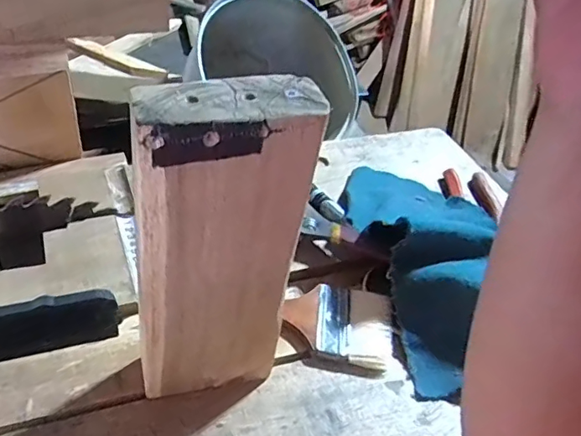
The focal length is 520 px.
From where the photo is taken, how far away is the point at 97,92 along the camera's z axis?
724 mm

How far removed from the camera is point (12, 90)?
50.5cm

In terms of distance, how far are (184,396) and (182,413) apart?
14mm

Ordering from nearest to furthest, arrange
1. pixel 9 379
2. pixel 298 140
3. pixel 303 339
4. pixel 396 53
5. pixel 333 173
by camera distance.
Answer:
pixel 298 140 → pixel 9 379 → pixel 303 339 → pixel 333 173 → pixel 396 53

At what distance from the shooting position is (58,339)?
1.313 feet

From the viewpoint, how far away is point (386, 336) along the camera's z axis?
451mm

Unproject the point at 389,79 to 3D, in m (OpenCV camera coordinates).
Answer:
(0.446, -0.638, 2.493)

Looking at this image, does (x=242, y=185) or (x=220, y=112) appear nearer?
(x=220, y=112)

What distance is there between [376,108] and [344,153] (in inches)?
77.19

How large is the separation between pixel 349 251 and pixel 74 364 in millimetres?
263

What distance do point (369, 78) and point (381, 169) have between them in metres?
2.082

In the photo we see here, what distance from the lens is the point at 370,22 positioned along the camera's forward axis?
2616 millimetres

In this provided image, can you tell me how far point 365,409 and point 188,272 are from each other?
19.7cm

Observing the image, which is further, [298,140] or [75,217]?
[75,217]

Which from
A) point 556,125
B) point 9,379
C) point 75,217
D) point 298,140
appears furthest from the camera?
point 75,217

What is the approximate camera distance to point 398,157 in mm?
666

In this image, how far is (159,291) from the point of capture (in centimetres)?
30.7

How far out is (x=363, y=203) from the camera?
1.807 ft

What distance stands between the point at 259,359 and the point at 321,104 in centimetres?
20.6

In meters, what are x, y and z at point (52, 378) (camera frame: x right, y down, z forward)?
(-0.181, 0.123, 0.378)

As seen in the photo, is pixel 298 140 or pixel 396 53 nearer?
pixel 298 140

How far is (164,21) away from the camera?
0.546m

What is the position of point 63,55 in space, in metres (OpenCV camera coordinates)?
(-0.233, -0.167, 0.512)
